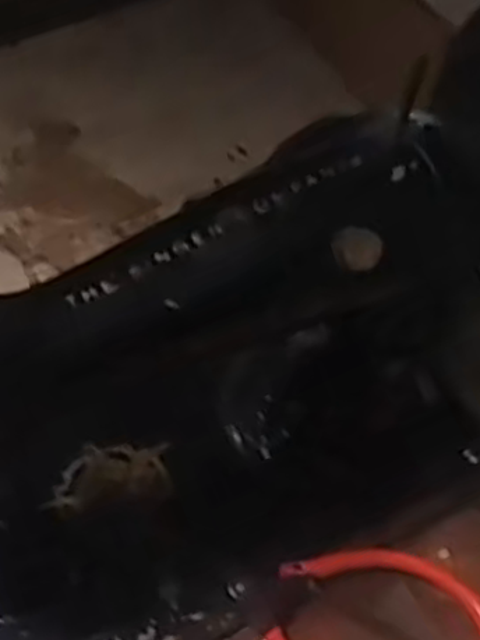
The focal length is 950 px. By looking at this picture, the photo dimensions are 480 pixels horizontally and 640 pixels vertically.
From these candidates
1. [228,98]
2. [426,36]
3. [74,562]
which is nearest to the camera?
[74,562]

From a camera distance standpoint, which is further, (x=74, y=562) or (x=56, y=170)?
(x=56, y=170)

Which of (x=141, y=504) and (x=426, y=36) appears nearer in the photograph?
(x=141, y=504)

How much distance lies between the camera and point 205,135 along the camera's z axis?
2.015 feet

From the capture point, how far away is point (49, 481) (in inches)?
18.48

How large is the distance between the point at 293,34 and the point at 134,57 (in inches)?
4.33

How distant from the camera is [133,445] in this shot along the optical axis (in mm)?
486

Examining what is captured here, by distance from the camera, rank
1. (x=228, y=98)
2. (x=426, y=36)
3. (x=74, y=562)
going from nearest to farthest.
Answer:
(x=74, y=562), (x=426, y=36), (x=228, y=98)

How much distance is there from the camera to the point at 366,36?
1.980 ft

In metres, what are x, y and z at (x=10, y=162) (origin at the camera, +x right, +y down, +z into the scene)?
(-0.146, -0.099, 0.600)

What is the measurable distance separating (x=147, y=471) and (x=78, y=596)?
0.236ft

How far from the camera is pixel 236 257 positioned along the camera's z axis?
350 millimetres

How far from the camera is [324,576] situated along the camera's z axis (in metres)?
0.441

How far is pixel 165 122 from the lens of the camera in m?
0.626

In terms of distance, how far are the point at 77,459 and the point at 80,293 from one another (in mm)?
168

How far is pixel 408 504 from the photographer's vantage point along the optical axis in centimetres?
47.7

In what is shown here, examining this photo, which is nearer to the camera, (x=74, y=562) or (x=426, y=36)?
(x=74, y=562)

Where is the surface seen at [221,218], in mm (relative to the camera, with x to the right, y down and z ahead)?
(-7, -37, 348)

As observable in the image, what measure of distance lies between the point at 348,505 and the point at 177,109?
292mm

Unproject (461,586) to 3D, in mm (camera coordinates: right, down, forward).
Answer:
(105, 127, 448)

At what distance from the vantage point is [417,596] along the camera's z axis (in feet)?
1.486

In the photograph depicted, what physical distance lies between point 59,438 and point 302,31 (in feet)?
1.124

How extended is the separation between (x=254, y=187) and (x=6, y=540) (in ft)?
0.717
